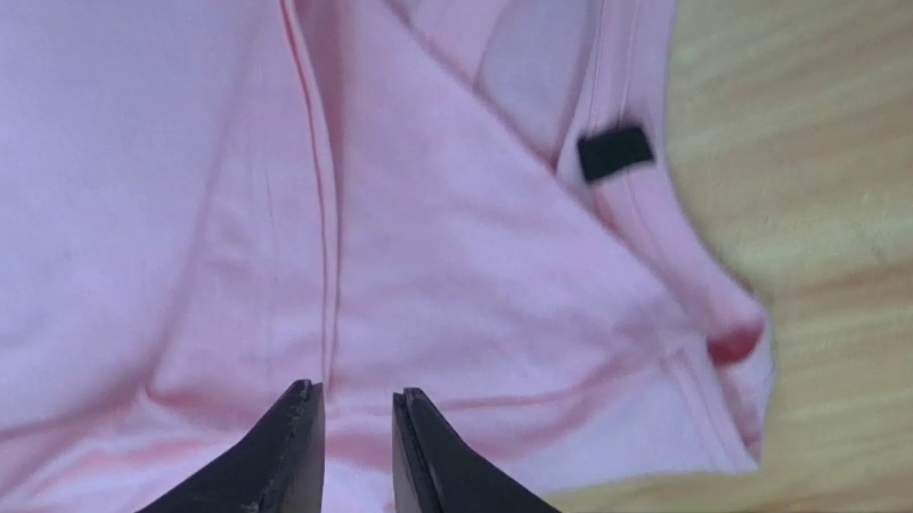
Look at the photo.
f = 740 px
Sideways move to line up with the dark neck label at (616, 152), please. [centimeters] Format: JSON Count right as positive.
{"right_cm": 7.9}
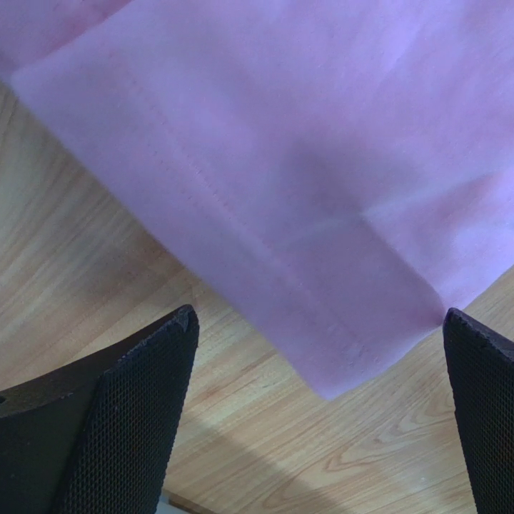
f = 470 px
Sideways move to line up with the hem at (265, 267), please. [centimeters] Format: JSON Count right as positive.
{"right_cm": -1.7}
